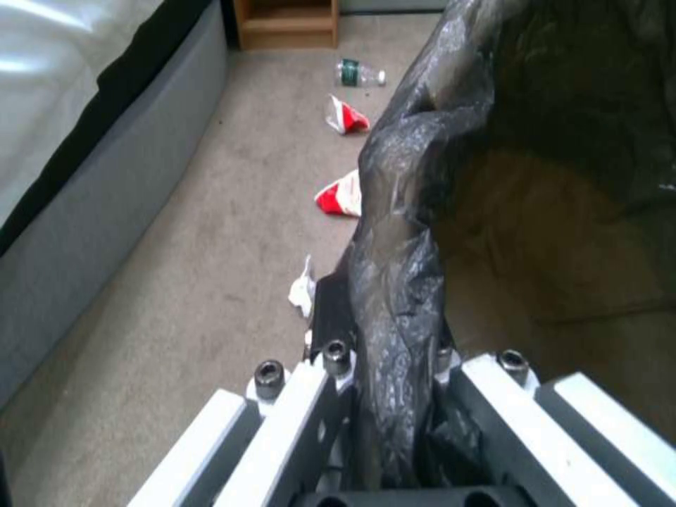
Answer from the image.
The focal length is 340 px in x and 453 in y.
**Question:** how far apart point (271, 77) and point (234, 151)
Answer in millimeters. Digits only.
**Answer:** 375

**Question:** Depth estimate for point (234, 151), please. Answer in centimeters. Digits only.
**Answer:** 107.1

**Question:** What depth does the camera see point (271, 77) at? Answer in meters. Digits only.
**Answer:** 1.325

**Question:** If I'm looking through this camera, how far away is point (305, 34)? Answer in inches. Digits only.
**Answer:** 58.5

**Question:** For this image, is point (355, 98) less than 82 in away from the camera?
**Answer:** Yep.

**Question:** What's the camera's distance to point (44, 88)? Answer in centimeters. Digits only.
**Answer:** 53.0

